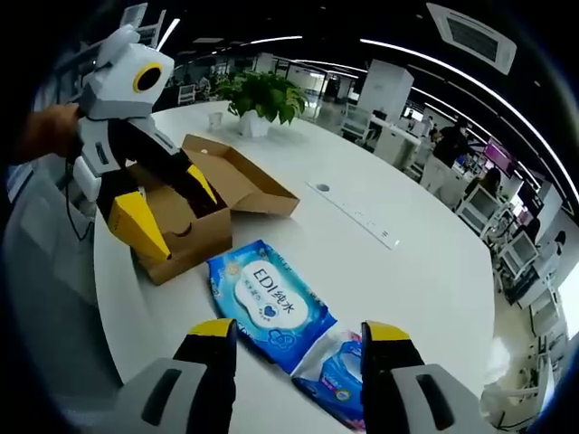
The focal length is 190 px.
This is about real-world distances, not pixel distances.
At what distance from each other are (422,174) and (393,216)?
100.81 inches

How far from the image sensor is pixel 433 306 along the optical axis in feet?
1.034

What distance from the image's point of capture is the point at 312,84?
184.27 inches

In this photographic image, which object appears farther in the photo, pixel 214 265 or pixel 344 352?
pixel 214 265

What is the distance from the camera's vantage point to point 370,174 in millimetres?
696

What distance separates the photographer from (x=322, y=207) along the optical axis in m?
0.464

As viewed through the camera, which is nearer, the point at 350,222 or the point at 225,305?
the point at 225,305

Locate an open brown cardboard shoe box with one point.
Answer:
(204,203)

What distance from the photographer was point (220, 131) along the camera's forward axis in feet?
2.414

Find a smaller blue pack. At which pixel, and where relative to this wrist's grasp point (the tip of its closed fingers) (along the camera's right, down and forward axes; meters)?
(348, 375), offset (0.044, 0.101, 0.032)

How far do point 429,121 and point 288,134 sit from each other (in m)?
5.537

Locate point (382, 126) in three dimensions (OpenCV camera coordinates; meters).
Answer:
(1.418, -1.784, 2.634)

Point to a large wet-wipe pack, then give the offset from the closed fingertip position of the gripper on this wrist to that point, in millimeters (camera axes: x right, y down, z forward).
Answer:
(271, 303), offset (-44, 36, 105)

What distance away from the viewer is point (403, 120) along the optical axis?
13.096 ft

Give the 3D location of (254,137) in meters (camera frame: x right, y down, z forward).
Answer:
(-0.183, -0.402, 0.731)

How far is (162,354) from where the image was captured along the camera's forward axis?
168mm

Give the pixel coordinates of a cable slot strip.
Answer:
(357, 212)

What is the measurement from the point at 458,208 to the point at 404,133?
173.9 cm

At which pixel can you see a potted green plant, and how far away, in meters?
[258,99], 0.574 meters

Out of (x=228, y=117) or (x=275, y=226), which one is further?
(x=228, y=117)

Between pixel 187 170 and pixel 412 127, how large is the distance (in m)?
5.768

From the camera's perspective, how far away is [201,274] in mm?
273

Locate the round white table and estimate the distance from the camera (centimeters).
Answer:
(399, 252), 41.0 centimeters
